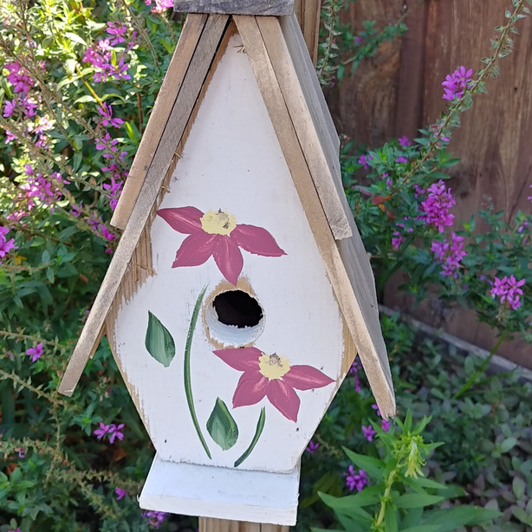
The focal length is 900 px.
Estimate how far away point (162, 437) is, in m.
0.616
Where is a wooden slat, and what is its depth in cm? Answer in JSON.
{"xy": [324, 238], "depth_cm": 50.0}
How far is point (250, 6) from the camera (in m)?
0.464
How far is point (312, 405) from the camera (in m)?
0.587
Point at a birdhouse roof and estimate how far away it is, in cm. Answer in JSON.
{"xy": [295, 143], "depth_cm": 48.4}
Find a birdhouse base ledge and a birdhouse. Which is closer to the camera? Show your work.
Birdhouse base ledge: at (222, 493), depth ≈ 60.2 cm
Birdhouse: at (236, 262), depth ≈ 54.2 cm
Comparison: 54.2 < 60.2
Closer: birdhouse
